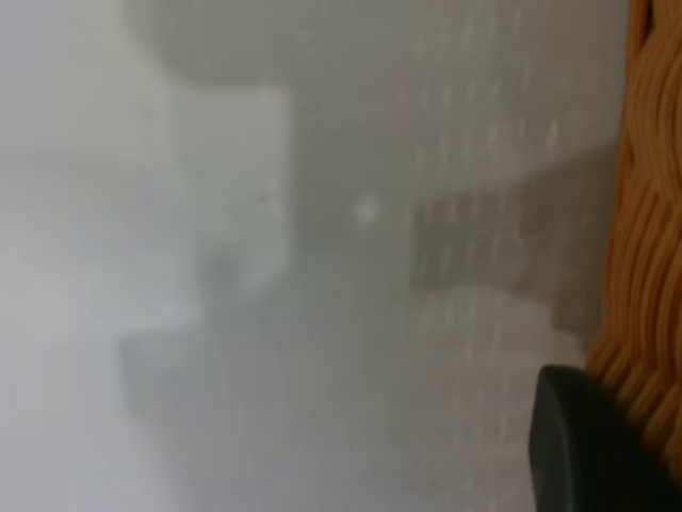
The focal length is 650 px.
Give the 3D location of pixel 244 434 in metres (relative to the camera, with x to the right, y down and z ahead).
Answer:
(-0.028, 0.046, 0.175)

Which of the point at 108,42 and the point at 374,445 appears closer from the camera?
the point at 108,42

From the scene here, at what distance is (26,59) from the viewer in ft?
0.465

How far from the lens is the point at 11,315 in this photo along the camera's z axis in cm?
15.7

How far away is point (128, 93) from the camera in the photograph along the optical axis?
0.148 metres

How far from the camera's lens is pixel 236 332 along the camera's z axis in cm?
16.7

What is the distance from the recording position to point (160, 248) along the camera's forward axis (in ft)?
0.524

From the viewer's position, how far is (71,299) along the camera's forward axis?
161 millimetres

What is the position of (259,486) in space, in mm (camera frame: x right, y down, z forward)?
(-24, 61, 180)

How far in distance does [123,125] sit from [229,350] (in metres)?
0.061

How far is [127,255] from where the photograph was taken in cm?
16.0

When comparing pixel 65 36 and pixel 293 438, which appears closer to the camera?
pixel 65 36

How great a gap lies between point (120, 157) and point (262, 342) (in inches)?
2.24

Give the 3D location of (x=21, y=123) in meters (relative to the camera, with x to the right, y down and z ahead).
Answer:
(-0.072, -0.031, 0.146)

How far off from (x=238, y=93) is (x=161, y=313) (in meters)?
0.057

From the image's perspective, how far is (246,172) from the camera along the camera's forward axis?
0.156 m

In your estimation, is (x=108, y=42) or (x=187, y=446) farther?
(x=187, y=446)

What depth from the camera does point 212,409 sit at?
0.565 feet

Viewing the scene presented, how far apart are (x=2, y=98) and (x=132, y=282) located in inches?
1.95

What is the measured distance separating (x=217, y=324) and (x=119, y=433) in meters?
0.040

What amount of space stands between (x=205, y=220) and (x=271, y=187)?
0.059ft
